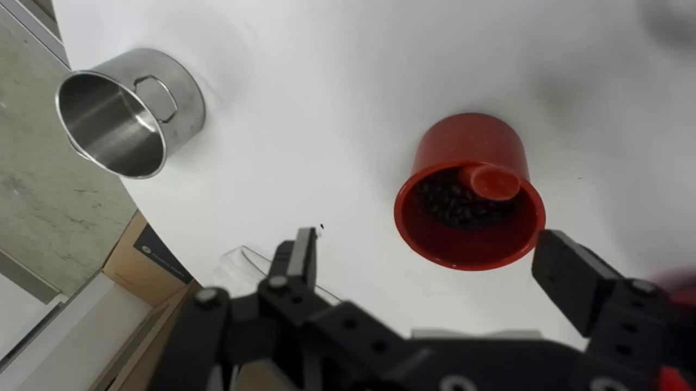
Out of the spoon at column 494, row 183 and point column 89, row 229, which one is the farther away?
Point column 89, row 229 sits farther back.

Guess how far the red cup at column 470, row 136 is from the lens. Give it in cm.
That's 26.3 cm.

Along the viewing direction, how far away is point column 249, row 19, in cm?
Somewhere near 30.2 cm.

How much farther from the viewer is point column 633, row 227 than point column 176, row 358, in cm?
By about 23.9 cm.

